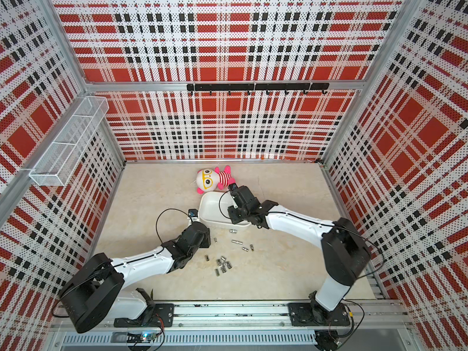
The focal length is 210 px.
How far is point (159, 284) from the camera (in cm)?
81.8
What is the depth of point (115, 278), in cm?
43.8
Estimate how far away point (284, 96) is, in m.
0.987
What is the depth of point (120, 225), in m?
0.987
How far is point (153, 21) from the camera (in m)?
0.751
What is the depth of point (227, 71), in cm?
88.6
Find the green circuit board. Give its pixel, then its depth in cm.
(132, 337), 73.4 cm
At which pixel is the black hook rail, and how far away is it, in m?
(210, 87), 0.896 m
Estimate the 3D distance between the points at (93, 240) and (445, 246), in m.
1.284
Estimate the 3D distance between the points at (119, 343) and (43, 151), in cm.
66.7
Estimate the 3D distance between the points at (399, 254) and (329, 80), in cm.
73.2
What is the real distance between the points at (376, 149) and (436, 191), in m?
0.292
